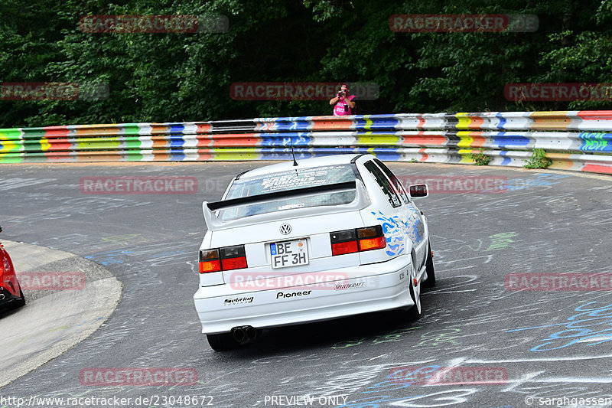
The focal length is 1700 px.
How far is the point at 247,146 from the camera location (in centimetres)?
4816

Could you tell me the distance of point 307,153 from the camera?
151 feet

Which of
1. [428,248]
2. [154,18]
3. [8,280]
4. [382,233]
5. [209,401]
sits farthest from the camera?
[154,18]

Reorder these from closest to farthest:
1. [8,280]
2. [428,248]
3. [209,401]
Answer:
[209,401] → [428,248] → [8,280]

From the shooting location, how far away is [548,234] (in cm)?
2020

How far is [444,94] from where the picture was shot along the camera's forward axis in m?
48.2

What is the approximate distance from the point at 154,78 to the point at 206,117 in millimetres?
2345

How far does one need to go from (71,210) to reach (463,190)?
31.6ft

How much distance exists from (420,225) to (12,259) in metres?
11.4

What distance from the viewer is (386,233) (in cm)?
1335

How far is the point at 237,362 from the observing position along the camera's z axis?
523 inches

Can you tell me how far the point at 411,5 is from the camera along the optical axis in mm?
49156

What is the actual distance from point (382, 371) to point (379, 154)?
101ft

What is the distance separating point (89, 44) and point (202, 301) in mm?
55143

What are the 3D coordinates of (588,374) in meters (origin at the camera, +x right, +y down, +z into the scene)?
(1.67, 1.01, 10.04)

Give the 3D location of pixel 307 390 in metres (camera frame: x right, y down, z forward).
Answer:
(0.01, 1.20, 10.93)

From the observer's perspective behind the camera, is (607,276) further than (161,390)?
Yes

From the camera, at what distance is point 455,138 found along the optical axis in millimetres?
38000

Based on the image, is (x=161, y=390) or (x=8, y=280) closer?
(x=161, y=390)

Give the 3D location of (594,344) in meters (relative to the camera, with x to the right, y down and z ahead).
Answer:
(1.91, 0.93, 11.25)

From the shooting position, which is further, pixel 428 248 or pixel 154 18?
pixel 154 18

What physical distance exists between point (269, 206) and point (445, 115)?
2523 centimetres

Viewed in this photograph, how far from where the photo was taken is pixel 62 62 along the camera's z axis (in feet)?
226
